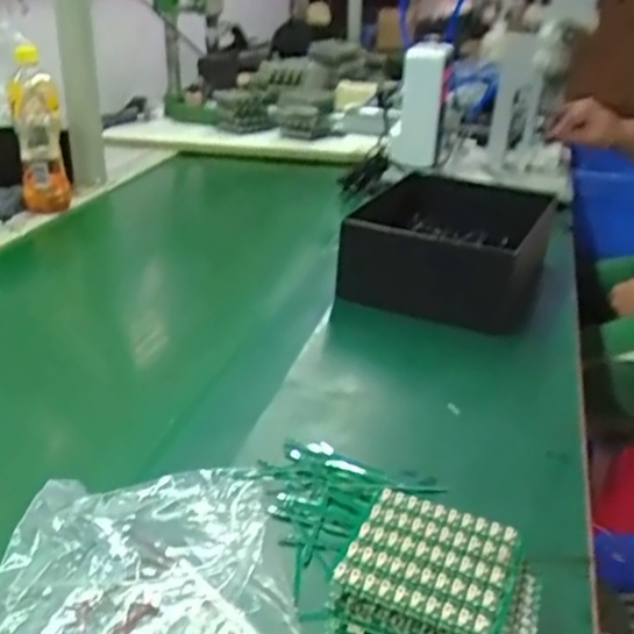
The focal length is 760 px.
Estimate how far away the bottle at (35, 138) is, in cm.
106.0
